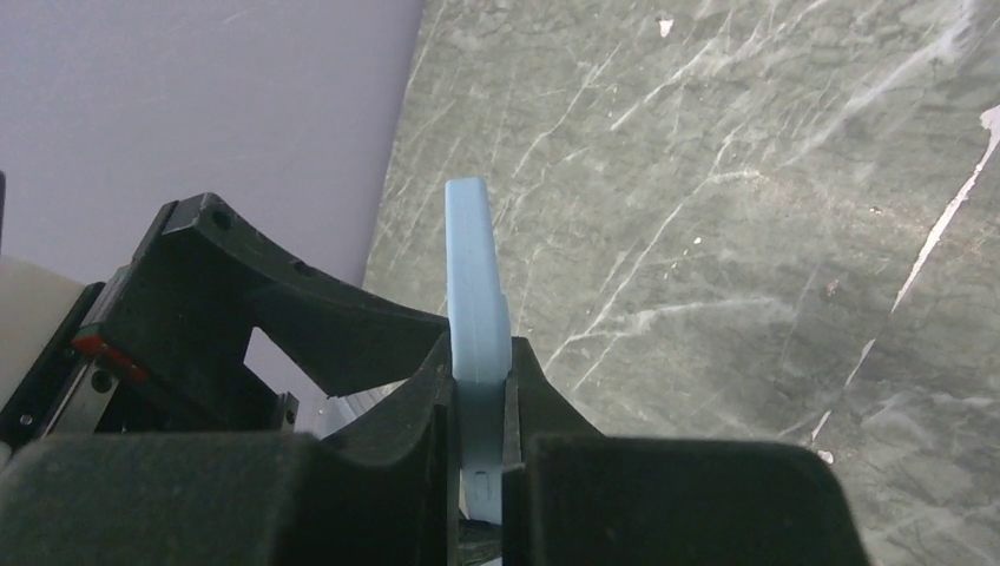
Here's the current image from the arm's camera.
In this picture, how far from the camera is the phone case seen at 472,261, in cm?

12.2 centimetres.

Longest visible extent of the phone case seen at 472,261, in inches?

3.7 inches.

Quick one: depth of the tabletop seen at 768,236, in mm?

267 millimetres.

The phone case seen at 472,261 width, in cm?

1.3 centimetres.

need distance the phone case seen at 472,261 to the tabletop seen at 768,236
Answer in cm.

20.6 centimetres.

